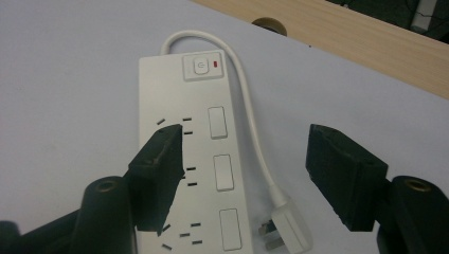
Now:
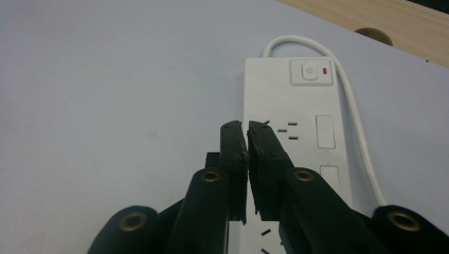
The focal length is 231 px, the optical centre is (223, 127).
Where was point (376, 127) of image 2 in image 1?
[269, 112]
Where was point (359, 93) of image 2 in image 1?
[254, 81]
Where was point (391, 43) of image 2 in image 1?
[284, 32]
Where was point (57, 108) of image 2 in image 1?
out of view
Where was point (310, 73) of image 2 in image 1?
[202, 67]
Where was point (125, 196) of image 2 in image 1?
[23, 218]
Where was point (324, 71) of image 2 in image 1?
[215, 64]
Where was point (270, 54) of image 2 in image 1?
[168, 51]
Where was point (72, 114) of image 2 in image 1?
out of view
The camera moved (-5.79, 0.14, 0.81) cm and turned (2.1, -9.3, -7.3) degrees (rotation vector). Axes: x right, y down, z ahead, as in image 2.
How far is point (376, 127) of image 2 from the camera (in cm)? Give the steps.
In image 1: (269, 112)
Lens distortion: small
Without the rotation = (269, 112) rotated by (-2.1, 9.3, 7.3) degrees = (311, 129)
Disparity in x = 311 - 376 = -65 px
Pixels from centre = 311 - 223 = 88 px
Depth = (focal length * move right - pixels from centre * move ahead) / disparity = (231 * (-5.79) - 88 * 0.81) / (-65) = (-1337.49 - 71.28) / (-65) = -1408.77 / (-65) = 21.7 cm
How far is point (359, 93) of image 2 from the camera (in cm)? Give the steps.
In image 1: (254, 81)
Lens distortion: small
Without the rotation = (254, 81) rotated by (-2.1, 9.3, 7.3) degrees = (298, 95)
Disparity in x = 298 - 359 = -61 px
Pixels from centre = 298 - 223 = 75 px
Depth = (focal length * move right - pixels from centre * move ahead) / disparity = (231 * (-5.79) - 75 * 0.81) / (-61) = (-1337.49 - 60.75) / (-61) = -1398.24 / (-61) = 22.9 cm
